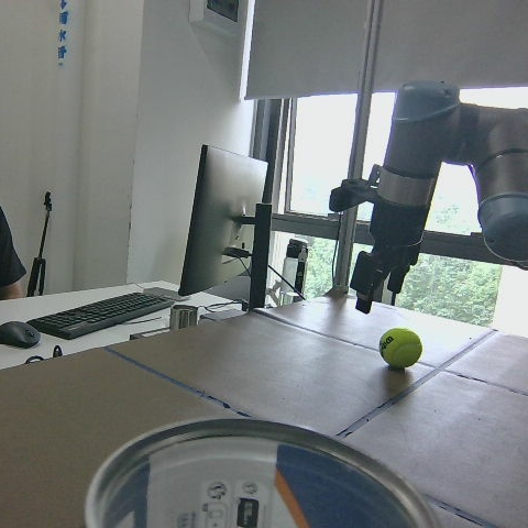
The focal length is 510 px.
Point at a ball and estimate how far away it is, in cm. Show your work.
Position in the image: (399, 343)
Edge pixels: (400, 328), (400, 367)
Apparent size = 367 − 328 = 39 px
Physical size ≈ 6.4 cm
Depth = focal length × physical size ÷ apparent size = 510 × 6.4 ÷ 39 = 83.7 cm
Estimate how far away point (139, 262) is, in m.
2.576
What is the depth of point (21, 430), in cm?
54.6
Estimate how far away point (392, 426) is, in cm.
63.1
